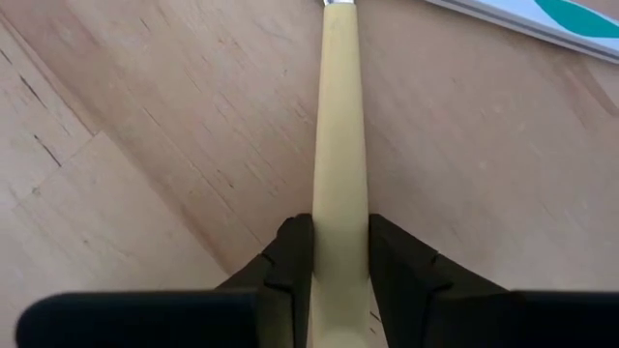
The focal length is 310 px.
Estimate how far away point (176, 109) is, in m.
0.10
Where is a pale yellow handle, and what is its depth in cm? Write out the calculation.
Location: (340, 289)
Endpoints: (314, 175), (366, 175)
Size in the image = 366 − 314 = 52 px
Physical size ≈ 1.6 cm
Depth = focal length × physical size ÷ size in the image = 310 × 1.6 ÷ 52 = 9.5 cm
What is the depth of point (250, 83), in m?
0.10
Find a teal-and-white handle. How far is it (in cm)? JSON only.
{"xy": [557, 20], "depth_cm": 9.2}
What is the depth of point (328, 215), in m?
0.10
